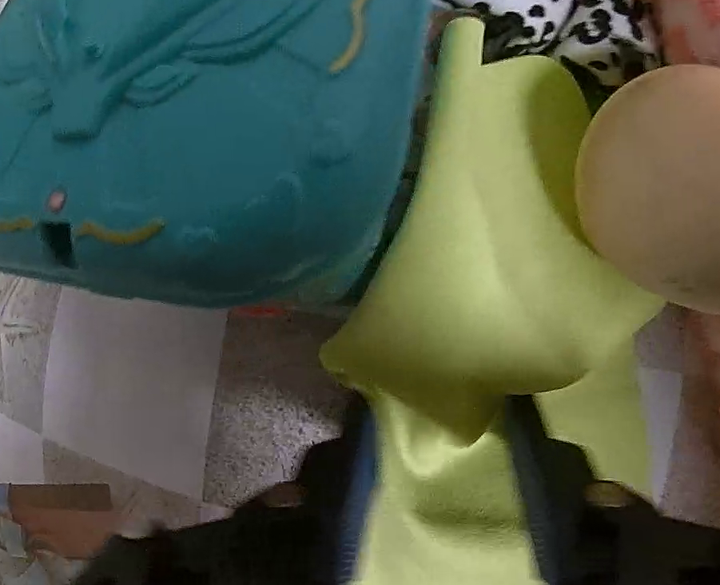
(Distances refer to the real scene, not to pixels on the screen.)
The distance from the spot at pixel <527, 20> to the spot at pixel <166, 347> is 13.1 centimeters.
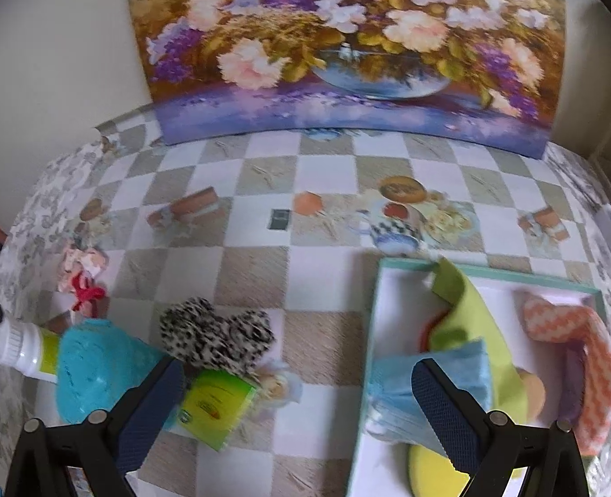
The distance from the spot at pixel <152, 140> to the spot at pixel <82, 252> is 22.6 centimeters.
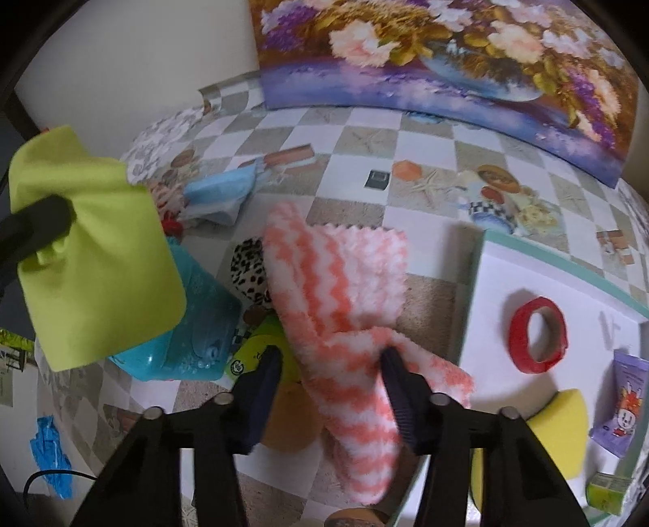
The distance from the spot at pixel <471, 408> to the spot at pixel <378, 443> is 7.9 centimeters.
